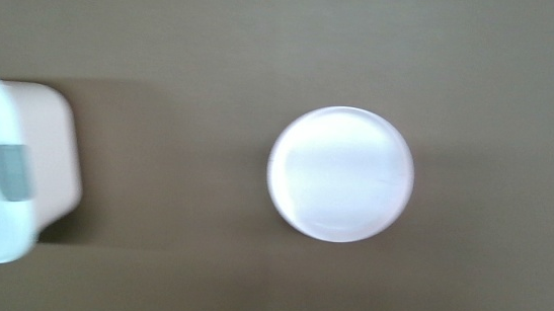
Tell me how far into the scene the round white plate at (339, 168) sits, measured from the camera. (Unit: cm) Estimated at 53.5 centimetres.
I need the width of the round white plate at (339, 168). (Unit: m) 0.191 metres
